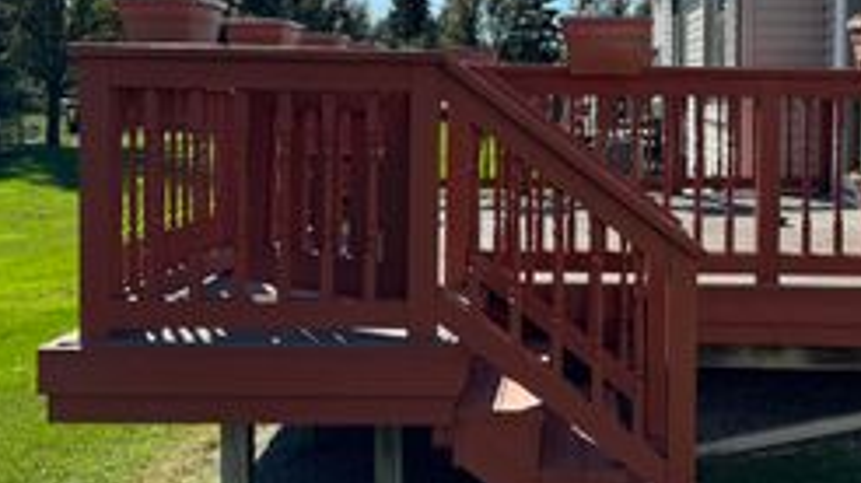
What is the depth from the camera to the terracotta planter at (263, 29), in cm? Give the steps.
Edge pixels: (224, 30), (303, 31)
True span across the view ≈ 31.1 cm
Span in pixels = √((303 − 224)² + (31 − 30)²) = 79 px
Focal length ≈ 1140 px
Depth = focal length × true span ÷ span in pixels = 1140 × 31.1 ÷ 79 = 448.8 cm
